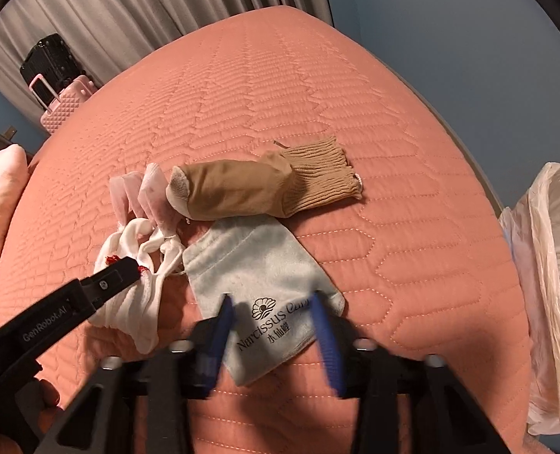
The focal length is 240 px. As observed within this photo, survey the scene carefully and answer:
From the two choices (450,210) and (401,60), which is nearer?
(450,210)

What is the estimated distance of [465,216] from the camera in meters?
0.12

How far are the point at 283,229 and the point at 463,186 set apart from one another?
0.13m

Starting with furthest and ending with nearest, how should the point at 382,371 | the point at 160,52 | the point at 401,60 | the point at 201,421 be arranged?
the point at 401,60 → the point at 160,52 → the point at 201,421 → the point at 382,371

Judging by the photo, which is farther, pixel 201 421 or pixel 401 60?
pixel 401 60

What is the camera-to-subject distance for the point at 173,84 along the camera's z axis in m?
0.34

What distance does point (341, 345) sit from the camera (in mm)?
75

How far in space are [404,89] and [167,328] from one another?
29.6 centimetres

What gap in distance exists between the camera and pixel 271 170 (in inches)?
4.56

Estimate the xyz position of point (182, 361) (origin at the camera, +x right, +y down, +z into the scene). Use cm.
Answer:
(-3.2, 4.4, 6.6)

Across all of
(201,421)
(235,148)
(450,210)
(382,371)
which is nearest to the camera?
(382,371)

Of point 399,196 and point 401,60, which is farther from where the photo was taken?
point 401,60

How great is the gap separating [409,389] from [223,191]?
11.2 centimetres

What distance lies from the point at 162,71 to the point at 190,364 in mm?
601

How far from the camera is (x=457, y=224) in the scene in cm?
11.8

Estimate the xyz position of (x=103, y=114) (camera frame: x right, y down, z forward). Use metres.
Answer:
(-0.433, -0.291, 0.430)

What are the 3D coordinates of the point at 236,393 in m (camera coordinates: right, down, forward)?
(-0.022, 0.086, 0.102)

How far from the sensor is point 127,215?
6.53 inches

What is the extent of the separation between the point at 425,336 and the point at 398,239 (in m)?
0.06

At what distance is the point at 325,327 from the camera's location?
0.288 ft

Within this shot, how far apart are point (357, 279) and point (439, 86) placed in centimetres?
100.7

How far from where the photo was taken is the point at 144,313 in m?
0.12

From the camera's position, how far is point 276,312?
0.365ft
